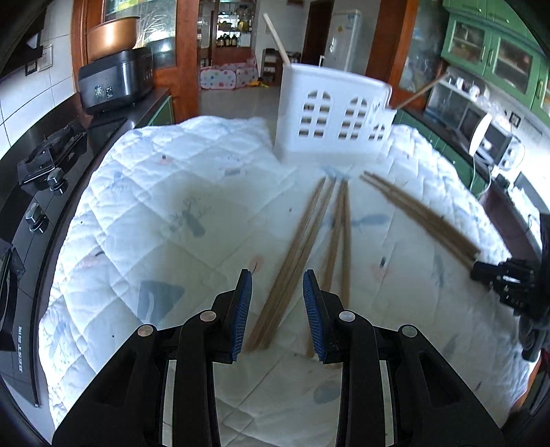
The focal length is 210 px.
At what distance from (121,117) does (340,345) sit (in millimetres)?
775

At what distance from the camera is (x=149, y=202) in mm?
230

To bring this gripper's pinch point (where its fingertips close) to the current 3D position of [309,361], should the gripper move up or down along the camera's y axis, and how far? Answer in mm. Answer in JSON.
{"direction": "down", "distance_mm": 74}

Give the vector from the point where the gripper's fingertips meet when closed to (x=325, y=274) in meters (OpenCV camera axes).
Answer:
(0.045, 0.015, 0.063)

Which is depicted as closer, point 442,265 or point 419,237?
point 442,265

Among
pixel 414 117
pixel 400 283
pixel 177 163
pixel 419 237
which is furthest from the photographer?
pixel 414 117

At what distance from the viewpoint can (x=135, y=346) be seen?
53 mm

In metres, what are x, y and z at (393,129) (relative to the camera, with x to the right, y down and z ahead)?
(0.318, -0.253, 0.478)

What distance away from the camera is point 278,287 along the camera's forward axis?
7.14 inches

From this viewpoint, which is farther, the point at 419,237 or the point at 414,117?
the point at 414,117

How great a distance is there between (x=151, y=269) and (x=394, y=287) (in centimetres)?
24.4

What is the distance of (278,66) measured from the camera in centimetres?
339.5

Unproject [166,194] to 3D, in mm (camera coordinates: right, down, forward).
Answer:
(-141, -36, 242)

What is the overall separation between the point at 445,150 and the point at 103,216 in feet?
4.42

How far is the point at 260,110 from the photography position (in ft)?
8.28

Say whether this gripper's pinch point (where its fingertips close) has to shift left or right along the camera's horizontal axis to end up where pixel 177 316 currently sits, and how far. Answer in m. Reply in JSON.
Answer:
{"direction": "left", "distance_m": 0.083}

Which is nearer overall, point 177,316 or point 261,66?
point 177,316

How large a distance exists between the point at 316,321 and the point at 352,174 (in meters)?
0.28

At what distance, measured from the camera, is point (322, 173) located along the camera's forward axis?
1.001 feet

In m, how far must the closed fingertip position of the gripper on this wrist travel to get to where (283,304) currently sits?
0.05

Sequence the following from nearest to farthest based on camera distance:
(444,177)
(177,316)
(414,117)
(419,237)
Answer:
(177,316) < (419,237) < (444,177) < (414,117)

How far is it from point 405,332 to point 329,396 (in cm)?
11.0

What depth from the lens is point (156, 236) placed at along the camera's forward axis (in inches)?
7.86

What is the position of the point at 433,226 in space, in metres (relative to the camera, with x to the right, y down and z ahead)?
(0.236, 0.006, 0.259)

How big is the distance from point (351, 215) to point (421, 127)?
118.1 cm

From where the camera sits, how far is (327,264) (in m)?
0.20

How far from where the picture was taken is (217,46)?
326.7cm
